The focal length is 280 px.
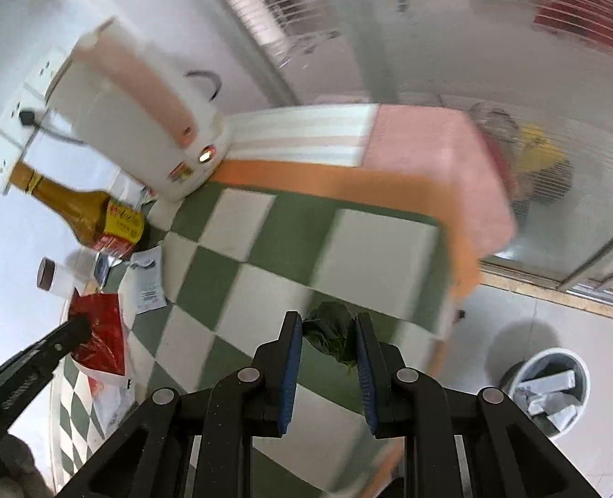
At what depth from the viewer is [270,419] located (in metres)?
0.063

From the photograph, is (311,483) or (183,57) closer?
(311,483)

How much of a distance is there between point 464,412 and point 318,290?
0.506 feet

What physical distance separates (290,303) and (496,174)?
0.847 feet

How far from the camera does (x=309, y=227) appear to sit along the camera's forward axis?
233 millimetres

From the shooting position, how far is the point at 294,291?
0.716 feet

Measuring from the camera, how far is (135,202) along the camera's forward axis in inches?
16.27

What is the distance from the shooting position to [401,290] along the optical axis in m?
0.182

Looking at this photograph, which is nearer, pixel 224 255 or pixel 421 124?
pixel 421 124

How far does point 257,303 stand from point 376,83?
1.147ft

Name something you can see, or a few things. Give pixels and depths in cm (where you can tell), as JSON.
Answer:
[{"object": "small brown-capped jar", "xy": [54, 279]}, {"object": "white trash bin", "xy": [548, 388], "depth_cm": 47.5}, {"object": "dark green leafy scrap", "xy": [331, 333], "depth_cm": 12.1}, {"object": "brown sauce bottle", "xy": [81, 211]}, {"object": "glass door", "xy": [513, 50]}]

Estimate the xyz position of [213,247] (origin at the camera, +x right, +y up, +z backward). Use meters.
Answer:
(-0.094, 0.001, -0.278)

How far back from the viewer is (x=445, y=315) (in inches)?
8.81

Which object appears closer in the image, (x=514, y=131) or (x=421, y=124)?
(x=421, y=124)

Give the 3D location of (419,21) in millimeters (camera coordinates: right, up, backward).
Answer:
(124, 266, -231)

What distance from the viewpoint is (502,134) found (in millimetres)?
330

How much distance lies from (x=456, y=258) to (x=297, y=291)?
14.0 centimetres

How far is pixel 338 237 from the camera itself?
0.713 ft
